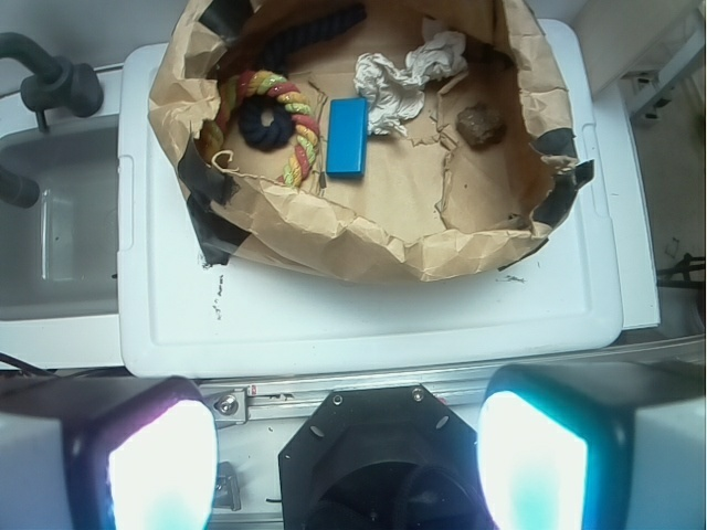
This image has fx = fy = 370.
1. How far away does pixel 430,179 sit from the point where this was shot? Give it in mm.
305mm
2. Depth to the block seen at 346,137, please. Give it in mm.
290mm
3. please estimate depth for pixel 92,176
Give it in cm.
31.6cm
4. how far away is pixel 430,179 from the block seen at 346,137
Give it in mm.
78mm
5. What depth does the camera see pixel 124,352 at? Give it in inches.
11.6in
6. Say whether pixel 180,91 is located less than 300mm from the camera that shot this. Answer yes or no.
yes
